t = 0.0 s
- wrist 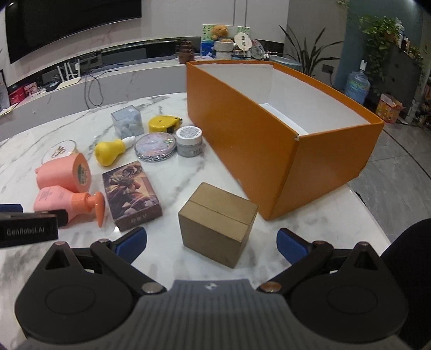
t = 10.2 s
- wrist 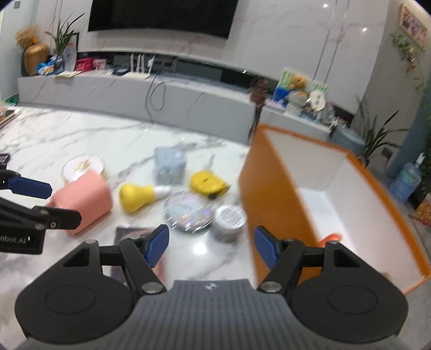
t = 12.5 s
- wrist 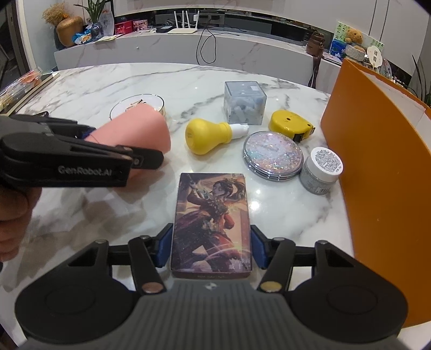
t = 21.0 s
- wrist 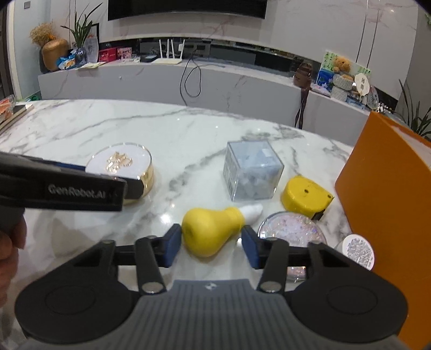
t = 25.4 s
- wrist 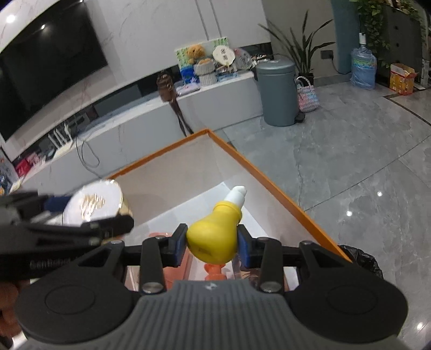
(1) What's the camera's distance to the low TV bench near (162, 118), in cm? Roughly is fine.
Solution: about 123 centimeters
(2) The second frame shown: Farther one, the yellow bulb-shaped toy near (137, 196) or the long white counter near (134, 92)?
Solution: the long white counter
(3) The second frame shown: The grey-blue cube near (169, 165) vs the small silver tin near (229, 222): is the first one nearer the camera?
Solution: nope
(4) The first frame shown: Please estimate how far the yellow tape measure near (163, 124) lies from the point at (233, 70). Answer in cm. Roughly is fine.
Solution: about 19 centimeters
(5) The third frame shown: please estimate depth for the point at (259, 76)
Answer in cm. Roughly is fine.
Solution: about 38 centimeters
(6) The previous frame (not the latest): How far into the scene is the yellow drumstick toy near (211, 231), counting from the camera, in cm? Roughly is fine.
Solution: about 14 centimeters
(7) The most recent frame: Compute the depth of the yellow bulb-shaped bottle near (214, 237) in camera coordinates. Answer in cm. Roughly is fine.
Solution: about 11 centimeters
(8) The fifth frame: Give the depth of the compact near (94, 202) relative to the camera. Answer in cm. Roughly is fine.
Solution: about 18 centimeters
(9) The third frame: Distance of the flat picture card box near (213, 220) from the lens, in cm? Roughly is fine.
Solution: about 13 centimeters
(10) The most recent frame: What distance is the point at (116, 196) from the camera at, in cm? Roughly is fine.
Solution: about 18 centimeters
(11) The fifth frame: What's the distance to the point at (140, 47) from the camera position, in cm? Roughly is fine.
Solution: about 111 centimeters
